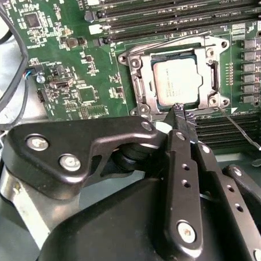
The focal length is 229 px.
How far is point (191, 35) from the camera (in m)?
0.201
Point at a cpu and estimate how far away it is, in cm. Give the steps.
Pixel: (176, 85)
Opposite edges: (155, 84), (201, 79)
Size in the image = sqrt((201 - 155)**2 + (84 - 79)**2) = 46 px
Actual size ~ 4.4 cm
Depth = focal length * actual size / size in the image = 229 * 4.4 / 46 = 21.9 cm
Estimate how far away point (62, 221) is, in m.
0.065
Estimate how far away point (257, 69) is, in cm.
21.4
